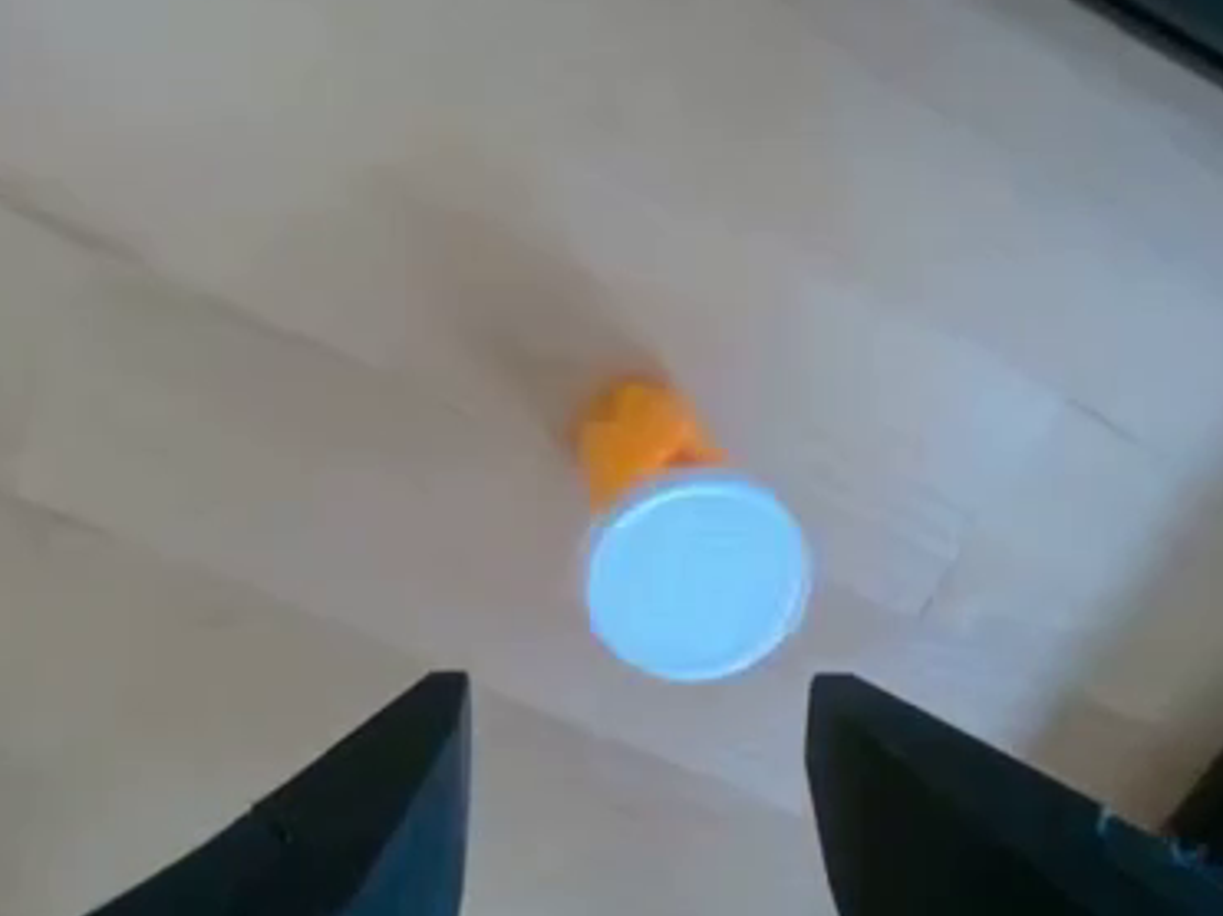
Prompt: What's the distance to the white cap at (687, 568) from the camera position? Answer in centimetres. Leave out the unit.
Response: 13.1

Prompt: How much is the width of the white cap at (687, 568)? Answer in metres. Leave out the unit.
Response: 0.028

